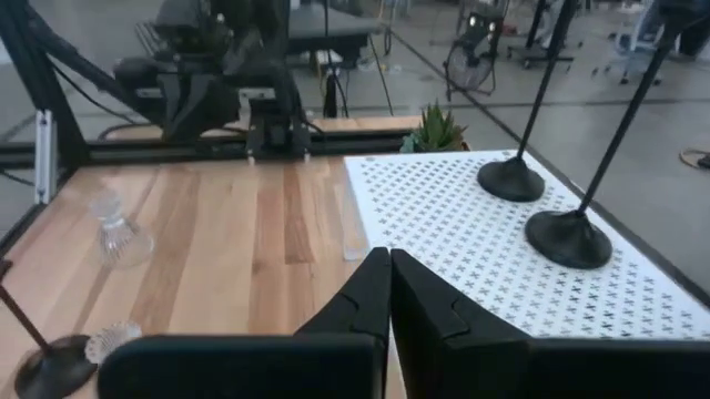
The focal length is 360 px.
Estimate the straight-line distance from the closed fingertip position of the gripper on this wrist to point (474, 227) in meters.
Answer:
0.234

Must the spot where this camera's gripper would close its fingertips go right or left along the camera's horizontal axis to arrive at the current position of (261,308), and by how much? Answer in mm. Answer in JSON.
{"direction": "left", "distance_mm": 121}

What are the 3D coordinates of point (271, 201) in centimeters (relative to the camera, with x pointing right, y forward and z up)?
(-13.8, 59.4, -0.1)

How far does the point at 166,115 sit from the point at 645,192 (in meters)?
2.687

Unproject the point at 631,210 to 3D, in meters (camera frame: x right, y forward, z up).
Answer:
(1.578, 2.045, -0.053)

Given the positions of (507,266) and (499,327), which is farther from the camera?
(507,266)

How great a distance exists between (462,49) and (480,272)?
3490mm

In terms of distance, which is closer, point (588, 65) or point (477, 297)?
point (477, 297)

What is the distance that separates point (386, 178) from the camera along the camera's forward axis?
0.380 m

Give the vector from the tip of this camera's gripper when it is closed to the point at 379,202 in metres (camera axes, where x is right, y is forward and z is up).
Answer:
(0.013, 0.237, 0.017)

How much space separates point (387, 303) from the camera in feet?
0.236

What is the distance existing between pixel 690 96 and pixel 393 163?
4.639 m

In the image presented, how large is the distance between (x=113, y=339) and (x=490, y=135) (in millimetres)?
2812

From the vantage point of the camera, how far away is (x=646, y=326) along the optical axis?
0.801 feet

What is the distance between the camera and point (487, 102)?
10.790ft

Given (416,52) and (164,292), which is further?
(416,52)

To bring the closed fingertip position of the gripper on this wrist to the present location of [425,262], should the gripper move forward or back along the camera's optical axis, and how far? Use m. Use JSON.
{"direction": "forward", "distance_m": 0.176}

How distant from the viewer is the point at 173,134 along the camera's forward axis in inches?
14.05

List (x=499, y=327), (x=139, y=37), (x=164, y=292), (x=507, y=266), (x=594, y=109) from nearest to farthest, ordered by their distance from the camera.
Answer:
(x=499, y=327)
(x=507, y=266)
(x=164, y=292)
(x=139, y=37)
(x=594, y=109)

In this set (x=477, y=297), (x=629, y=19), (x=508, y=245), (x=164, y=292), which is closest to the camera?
(x=477, y=297)

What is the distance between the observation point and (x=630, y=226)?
1.923 meters

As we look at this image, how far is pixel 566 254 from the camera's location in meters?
0.286

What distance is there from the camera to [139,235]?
20.09 inches

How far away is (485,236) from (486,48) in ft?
11.782

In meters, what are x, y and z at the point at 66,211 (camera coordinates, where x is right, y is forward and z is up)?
(-0.444, 0.549, -0.016)

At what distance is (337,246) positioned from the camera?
20.31 inches

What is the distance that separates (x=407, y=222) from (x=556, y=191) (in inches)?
6.83
